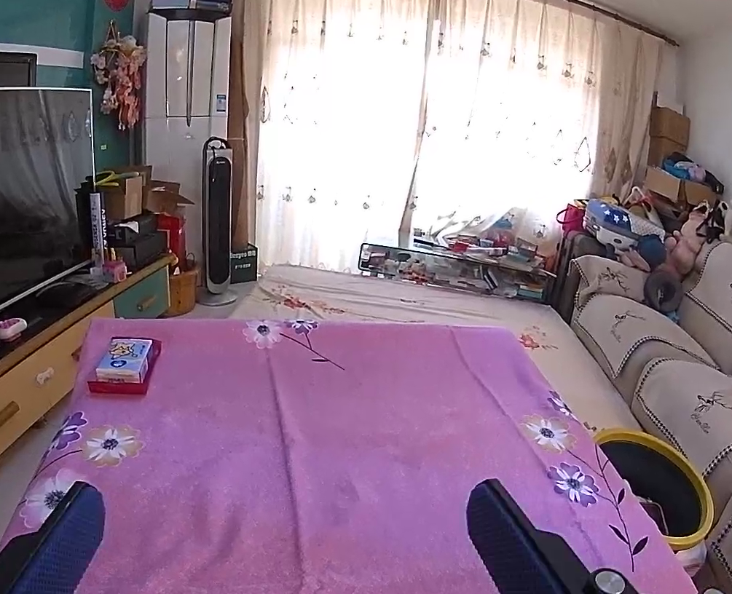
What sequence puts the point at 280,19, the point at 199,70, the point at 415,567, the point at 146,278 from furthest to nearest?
the point at 280,19
the point at 199,70
the point at 146,278
the point at 415,567

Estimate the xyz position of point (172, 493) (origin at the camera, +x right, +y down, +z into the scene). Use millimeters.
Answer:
(-158, 162, 320)

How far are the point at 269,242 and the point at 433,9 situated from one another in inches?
79.45

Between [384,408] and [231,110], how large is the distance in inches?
104.91

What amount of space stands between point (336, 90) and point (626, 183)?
2.091m

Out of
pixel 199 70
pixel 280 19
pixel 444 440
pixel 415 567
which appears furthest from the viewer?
pixel 280 19

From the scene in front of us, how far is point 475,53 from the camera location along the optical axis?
2.612 metres

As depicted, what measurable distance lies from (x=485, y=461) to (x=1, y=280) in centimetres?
171.4

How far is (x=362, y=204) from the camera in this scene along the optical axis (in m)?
3.011

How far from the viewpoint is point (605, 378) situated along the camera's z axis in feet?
6.097

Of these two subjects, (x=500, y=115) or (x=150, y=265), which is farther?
(x=500, y=115)

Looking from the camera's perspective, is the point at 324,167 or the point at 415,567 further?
the point at 324,167

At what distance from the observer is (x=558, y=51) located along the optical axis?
2.531m

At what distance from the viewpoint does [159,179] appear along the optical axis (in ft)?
7.691

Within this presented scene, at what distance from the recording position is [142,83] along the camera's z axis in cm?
211.9

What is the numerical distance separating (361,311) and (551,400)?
1650 mm

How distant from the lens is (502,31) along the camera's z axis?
8.297 feet

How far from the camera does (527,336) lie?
218.0 cm

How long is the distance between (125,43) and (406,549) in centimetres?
263.5

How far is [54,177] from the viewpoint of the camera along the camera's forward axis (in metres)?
1.513

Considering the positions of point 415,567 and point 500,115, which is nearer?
point 415,567

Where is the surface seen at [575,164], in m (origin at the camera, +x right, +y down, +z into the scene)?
(1.483, -0.951, 2.806)

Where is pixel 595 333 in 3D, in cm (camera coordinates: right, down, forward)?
(116.1, 13.9, 203.6)
